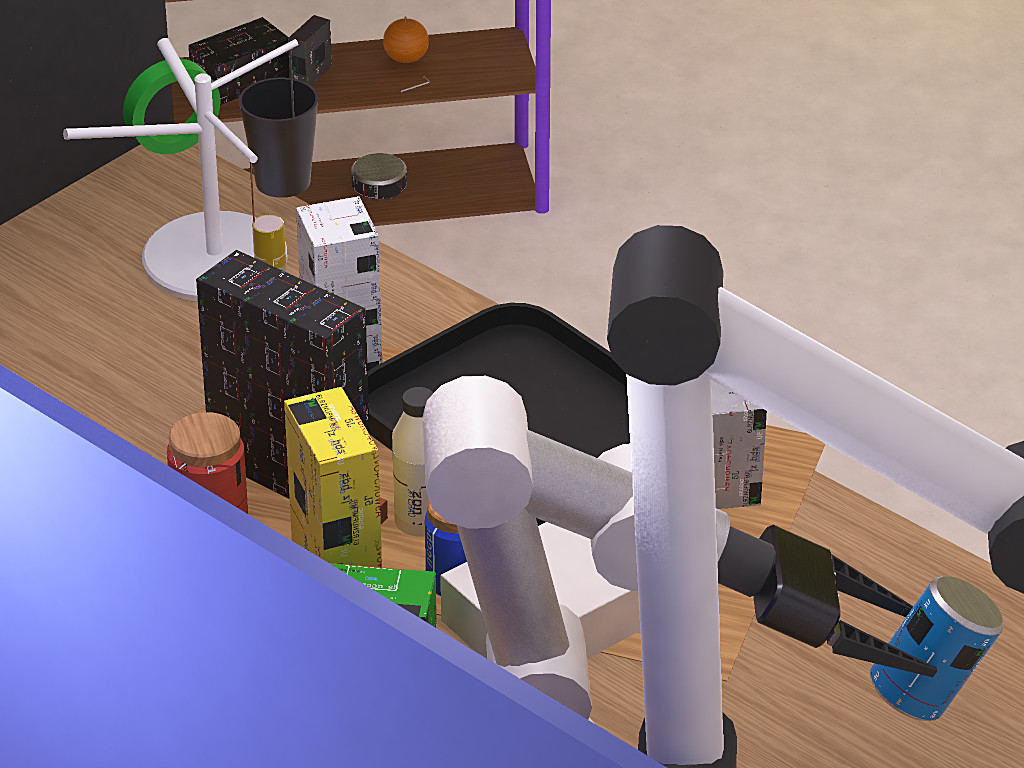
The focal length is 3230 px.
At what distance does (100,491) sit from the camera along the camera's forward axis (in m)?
2.544

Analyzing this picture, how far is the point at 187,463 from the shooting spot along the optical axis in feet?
10.029

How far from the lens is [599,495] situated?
2675mm

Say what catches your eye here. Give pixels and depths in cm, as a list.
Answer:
- battery (270,241): 332.0 cm
- can (940,642): 276.4 cm

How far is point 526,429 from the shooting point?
265.4 centimetres

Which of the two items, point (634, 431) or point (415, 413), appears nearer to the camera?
point (634, 431)

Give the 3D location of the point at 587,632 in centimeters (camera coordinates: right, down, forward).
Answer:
(6.9, 22.8, 296.0)

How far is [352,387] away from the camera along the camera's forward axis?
3.069m

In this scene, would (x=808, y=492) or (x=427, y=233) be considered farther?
(x=427, y=233)

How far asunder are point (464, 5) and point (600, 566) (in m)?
2.792

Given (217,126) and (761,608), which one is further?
(217,126)

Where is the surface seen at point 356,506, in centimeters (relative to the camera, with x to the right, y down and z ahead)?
(-14.4, 11.3, 298.0)

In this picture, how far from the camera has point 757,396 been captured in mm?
2407

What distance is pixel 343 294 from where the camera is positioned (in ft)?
10.575

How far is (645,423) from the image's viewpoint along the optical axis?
8.016ft

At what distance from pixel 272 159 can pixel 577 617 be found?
83.5cm

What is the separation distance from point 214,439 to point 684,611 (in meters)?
0.675

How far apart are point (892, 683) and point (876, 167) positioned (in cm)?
230.6
